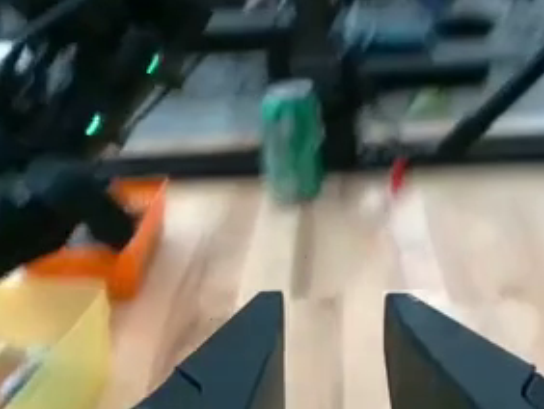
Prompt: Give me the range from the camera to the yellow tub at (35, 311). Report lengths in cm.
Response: Estimated at 46.2 centimetres.

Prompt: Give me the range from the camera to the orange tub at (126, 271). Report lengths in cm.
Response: Estimated at 53.5 centimetres.

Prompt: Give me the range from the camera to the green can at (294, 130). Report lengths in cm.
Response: Estimated at 67.4 centimetres.

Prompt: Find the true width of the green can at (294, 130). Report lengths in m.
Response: Approximately 0.064 metres.

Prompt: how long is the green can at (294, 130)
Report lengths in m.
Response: Roughly 0.132 metres at its longest.

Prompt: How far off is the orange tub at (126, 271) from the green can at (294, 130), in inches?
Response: 9.6 inches or so.

